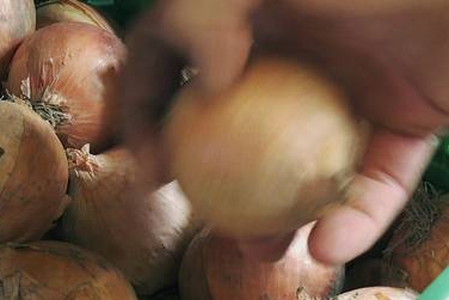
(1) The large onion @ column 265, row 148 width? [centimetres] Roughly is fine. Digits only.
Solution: 8
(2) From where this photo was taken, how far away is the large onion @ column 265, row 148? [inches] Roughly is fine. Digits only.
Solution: 25
